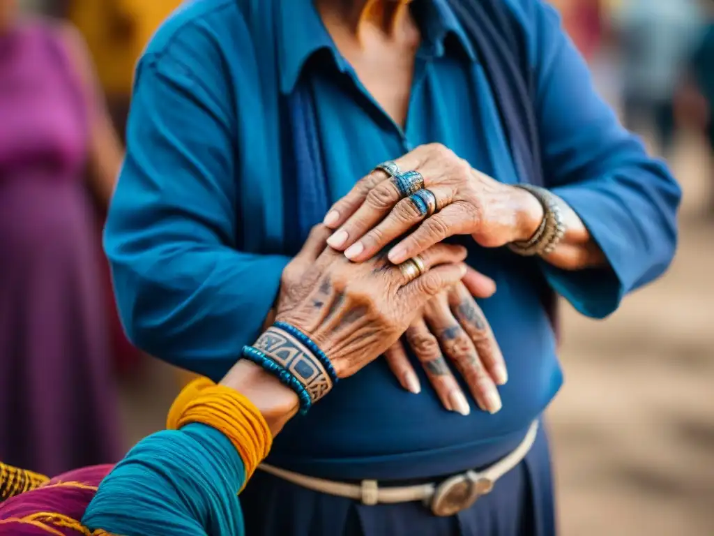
Query: What's the distance between the point at (x=284, y=283) and the silver bangle at (x=545, y=227)? A rough figure will do.
Result: about 10 in
Query: Depth to the metal buckle at (x=458, y=493), please. A rough figure will do.
Result: about 47 in
Query: Is the leather belt set back farther from the camera than the point at (x=176, y=439)?
Result: yes
Query: Camera-to-blue beaded bracelet at (x=279, y=375) range? A rough figure will do.
Result: about 42 in
Query: Tell me how far it is between the blue beaded bracelet at (x=279, y=375) and the metal buckle at (x=458, y=493). A rough figure will do.
Result: about 10 in
